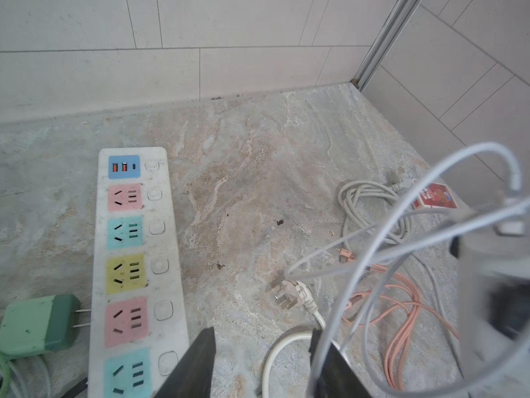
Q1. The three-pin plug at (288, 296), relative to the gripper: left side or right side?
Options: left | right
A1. right

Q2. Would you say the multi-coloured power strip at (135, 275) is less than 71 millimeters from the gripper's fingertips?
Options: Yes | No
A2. No

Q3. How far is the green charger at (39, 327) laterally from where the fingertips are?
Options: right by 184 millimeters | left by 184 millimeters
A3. left by 184 millimeters

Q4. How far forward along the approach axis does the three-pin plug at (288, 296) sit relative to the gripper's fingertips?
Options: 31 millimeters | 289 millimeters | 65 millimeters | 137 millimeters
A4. 137 millimeters

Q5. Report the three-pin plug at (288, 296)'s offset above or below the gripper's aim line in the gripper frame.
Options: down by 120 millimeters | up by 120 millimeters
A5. down by 120 millimeters

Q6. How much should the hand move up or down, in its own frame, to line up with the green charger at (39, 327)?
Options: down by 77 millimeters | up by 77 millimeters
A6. down by 77 millimeters

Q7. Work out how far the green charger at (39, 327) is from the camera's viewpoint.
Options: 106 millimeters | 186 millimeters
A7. 186 millimeters

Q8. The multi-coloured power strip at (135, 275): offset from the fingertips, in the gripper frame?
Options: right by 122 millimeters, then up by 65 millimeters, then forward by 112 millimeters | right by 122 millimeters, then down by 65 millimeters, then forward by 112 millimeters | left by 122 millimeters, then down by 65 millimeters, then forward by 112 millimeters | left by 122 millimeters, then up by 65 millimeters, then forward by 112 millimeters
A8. left by 122 millimeters, then down by 65 millimeters, then forward by 112 millimeters

